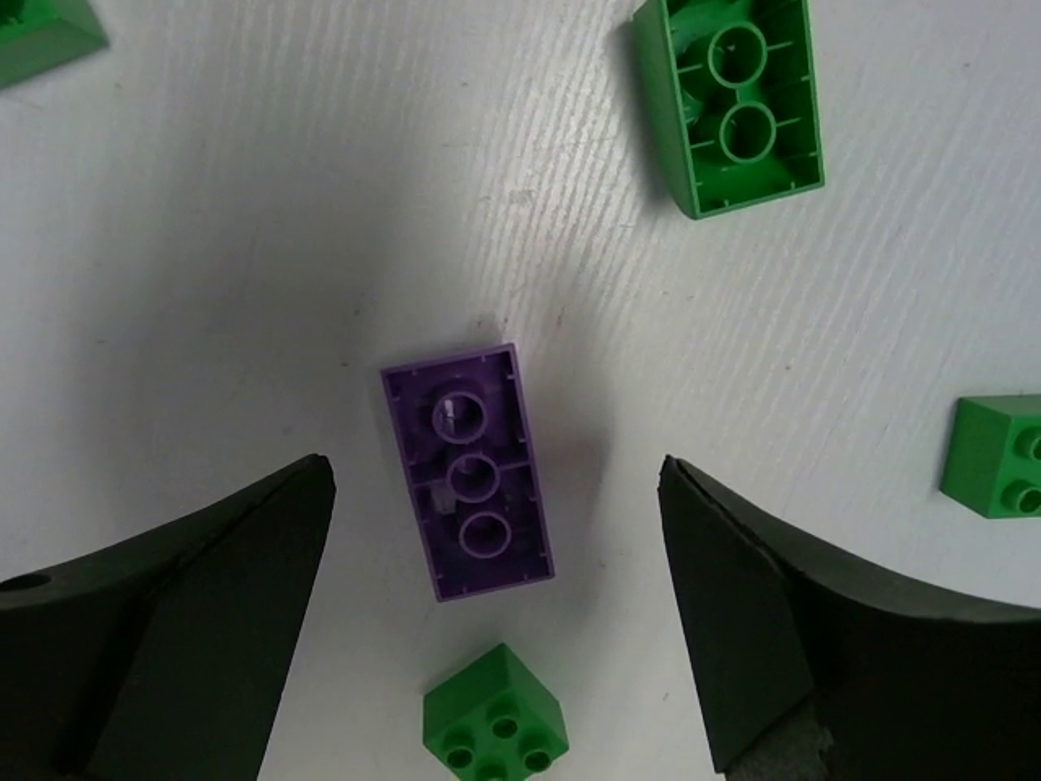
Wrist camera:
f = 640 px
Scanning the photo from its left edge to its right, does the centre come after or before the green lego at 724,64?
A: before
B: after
A
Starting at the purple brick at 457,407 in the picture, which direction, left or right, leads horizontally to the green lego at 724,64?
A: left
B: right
B
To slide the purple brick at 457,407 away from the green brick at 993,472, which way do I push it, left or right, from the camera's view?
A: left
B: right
A
